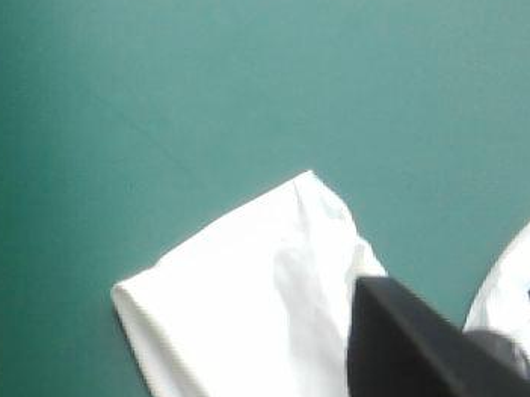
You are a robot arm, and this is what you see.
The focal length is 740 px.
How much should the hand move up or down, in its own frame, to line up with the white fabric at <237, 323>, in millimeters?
176mm down
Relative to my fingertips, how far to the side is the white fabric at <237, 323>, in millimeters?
41mm right
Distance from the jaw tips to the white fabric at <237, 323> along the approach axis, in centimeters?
25.0cm
